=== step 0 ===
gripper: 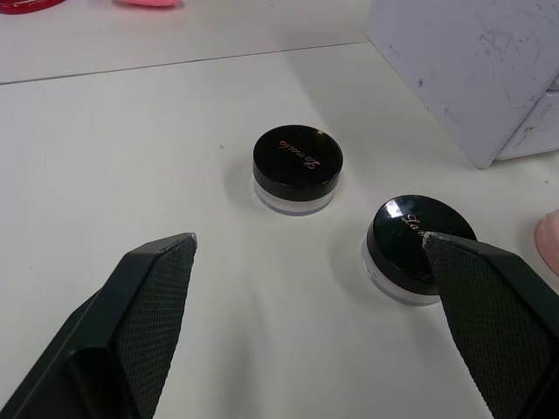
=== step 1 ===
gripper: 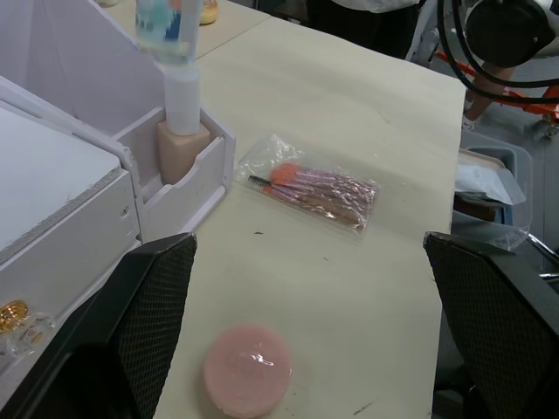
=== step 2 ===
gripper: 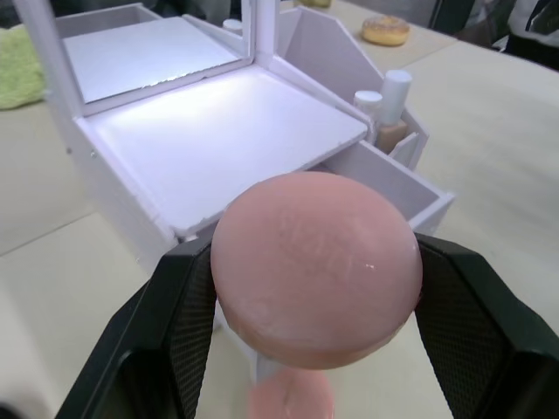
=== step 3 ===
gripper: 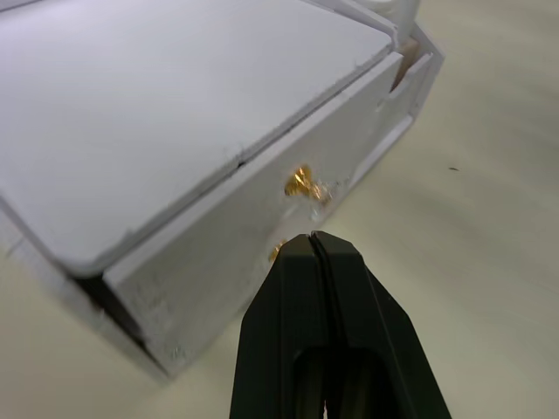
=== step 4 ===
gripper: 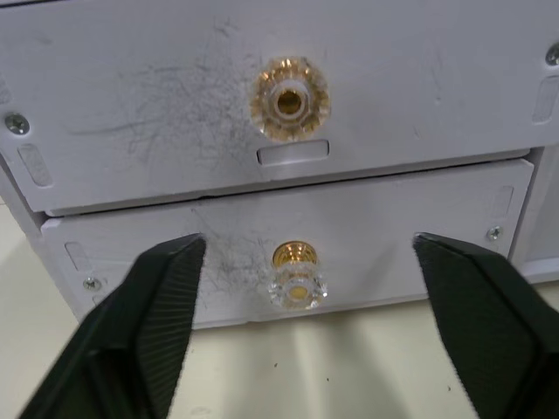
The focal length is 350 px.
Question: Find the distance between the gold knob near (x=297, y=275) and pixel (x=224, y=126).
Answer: 4.9 cm

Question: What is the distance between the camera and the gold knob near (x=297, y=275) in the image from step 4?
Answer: 10.4 cm

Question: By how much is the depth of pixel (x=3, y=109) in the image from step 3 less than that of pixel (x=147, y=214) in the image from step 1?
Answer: 10.1 cm

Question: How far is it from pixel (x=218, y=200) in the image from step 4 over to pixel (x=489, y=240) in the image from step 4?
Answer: 8.8 cm

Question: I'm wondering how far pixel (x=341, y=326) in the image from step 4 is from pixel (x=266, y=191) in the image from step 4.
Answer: 6.5 cm

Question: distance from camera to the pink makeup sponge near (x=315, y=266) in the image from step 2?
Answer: 8.1 cm

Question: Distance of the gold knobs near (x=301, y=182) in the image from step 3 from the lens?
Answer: 12.9 cm

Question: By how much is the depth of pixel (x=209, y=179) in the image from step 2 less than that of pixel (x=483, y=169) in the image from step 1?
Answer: 78.4 cm

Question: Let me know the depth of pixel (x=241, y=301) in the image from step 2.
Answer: 7.8 cm

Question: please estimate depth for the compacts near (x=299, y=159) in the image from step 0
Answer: 19.7 cm

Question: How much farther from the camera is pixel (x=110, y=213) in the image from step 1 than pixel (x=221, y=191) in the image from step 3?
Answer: 7.1 cm

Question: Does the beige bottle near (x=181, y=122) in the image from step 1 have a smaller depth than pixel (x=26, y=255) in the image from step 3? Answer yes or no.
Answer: No

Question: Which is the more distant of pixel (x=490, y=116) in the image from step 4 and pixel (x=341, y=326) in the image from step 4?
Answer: Pixel (x=341, y=326) in the image from step 4

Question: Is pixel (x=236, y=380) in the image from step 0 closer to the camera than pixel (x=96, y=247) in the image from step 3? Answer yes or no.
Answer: No

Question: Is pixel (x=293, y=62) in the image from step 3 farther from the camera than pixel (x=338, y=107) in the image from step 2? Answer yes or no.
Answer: No

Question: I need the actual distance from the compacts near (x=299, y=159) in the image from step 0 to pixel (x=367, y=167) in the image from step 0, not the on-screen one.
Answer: 5.9 cm

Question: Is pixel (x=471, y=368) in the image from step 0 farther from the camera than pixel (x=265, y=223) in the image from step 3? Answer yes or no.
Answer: No

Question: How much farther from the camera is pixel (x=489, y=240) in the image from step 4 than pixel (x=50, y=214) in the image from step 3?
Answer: 2.8 cm

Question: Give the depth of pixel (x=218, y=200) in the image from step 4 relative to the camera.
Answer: 10.0 cm

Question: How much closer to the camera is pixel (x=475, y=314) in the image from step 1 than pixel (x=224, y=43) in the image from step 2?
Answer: 20.7 cm

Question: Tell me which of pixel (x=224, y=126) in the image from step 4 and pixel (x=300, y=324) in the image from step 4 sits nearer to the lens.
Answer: Pixel (x=224, y=126) in the image from step 4

